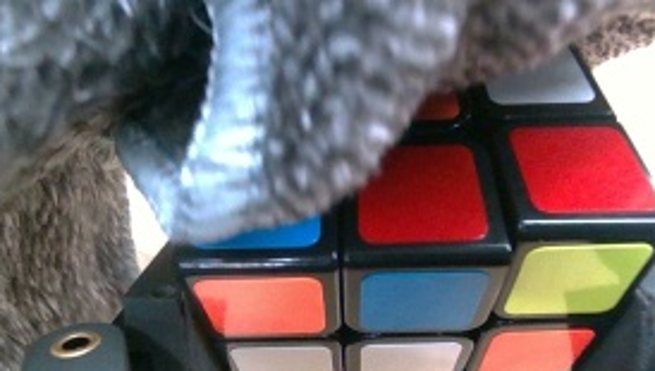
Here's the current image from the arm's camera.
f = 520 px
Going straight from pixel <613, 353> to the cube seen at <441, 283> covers 3.3 cm.
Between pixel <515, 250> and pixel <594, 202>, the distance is 1.1 cm.
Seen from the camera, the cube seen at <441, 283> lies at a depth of 6.7 cm.
